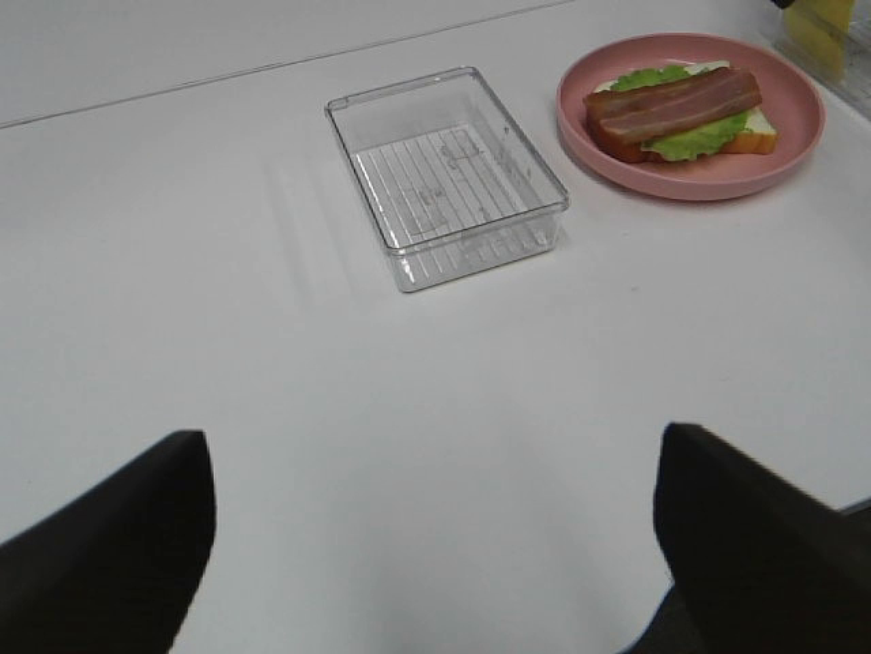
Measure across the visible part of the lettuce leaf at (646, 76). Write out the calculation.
Actual size ~ 6.1 cm
Edge pixels: (614, 83), (685, 70)
Size in the image = sqrt((685 - 614)**2 + (83 - 70)**2) = 72 px
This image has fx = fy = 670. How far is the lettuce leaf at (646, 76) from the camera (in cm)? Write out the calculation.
Depth = focal length * actual size / size in the image = 670 * 6.1 / 72 = 56.8 cm
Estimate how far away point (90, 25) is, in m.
0.767
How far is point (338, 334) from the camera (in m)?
0.455
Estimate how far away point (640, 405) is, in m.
0.406
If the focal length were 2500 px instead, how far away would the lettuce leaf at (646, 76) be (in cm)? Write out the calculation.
Depth = focal length * actual size / size in the image = 2500 * 6.1 / 72 = 211.8 cm
